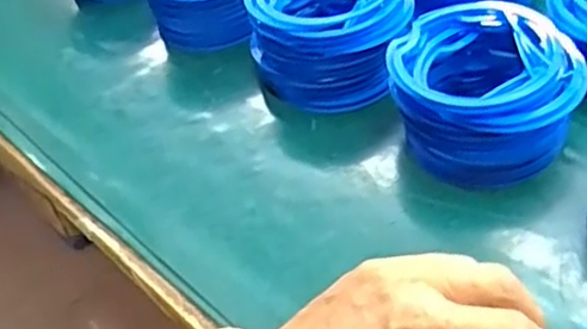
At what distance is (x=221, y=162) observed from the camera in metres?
0.485

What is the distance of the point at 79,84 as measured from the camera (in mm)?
569

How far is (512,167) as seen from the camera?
429 mm

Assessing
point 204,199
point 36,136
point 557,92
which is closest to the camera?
point 557,92

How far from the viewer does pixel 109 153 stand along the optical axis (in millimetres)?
512

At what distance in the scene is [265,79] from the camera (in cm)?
51.9

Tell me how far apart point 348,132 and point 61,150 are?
19.6 cm

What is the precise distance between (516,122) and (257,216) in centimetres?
15.6

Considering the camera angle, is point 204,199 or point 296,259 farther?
point 204,199

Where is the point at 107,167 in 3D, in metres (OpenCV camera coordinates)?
(-0.122, 0.002, 0.501)

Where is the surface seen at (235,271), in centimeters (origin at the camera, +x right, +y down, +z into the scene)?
(-3.2, 5.9, 42.1)

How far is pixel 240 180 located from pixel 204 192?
0.023 m

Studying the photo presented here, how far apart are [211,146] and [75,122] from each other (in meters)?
0.112

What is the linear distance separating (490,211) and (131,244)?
0.210 m

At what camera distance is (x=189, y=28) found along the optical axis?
0.577 meters

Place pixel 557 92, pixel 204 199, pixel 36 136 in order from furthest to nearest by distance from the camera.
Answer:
pixel 36 136 → pixel 204 199 → pixel 557 92

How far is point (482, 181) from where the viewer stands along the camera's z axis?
43.4cm

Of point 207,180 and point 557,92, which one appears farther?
point 207,180

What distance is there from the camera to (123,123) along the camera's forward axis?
53.3 centimetres

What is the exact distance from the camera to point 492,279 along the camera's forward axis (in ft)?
1.058

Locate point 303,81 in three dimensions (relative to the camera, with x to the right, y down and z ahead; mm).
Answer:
(7, -55, 503)

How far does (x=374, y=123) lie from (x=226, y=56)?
5.30 inches

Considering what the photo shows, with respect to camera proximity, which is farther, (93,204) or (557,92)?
(93,204)
